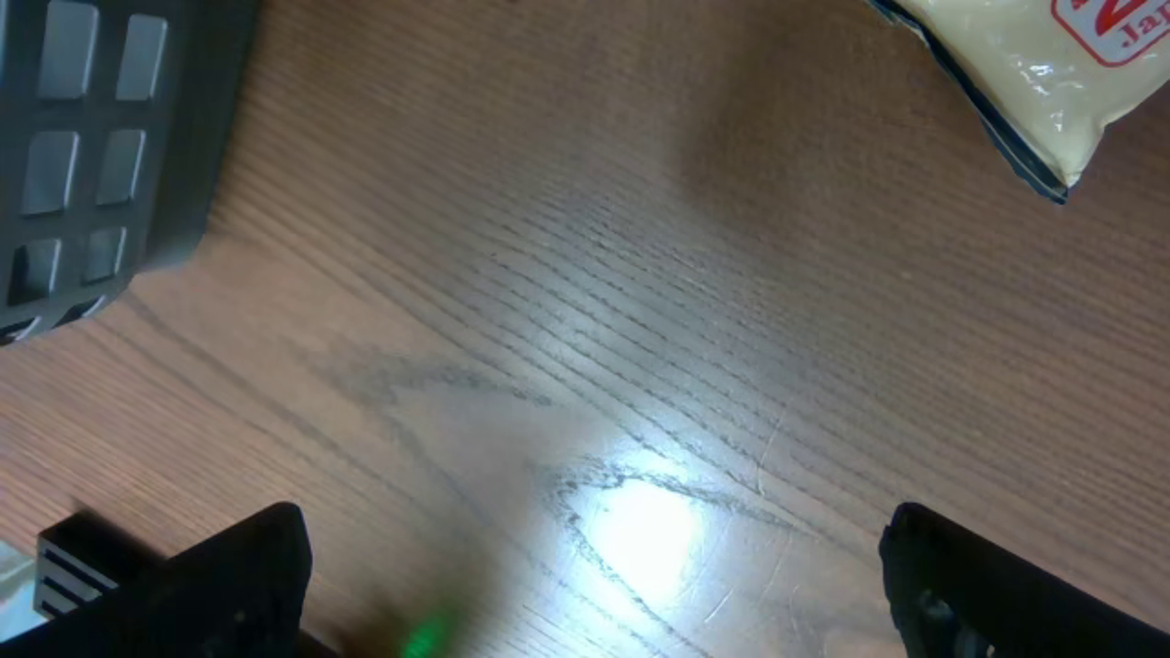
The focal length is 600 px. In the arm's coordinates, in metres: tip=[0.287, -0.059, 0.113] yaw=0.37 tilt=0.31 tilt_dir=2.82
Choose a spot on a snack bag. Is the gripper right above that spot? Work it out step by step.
Snack bag: at (1057, 63)
Where the gripper would land: (669, 338)
Gap right in the picture: about 0.086 m
Gap up in the picture: about 0.081 m
Picture right, in the arm's axes = (cos(yaw), sin(yaw)) = (cos(0.37), sin(0.37)) = (0.932, 0.362)
Picture up, in the arm's axes = (-sin(yaw), cos(yaw)) = (-0.362, 0.932)
Move = gap right * picture right + gap up * picture up = 0.086 * (0.932, 0.362) + 0.081 * (-0.362, 0.932) = (0.051, 0.107) m
Goal = tip + move = (0.287, -0.059) + (0.051, 0.107) = (0.338, 0.048) m
Distance to move = sqrt(0.051^2 + 0.107^2) = 0.119 m
Lined up (within 0.02 m)? 0.119 >= 0.02, so no
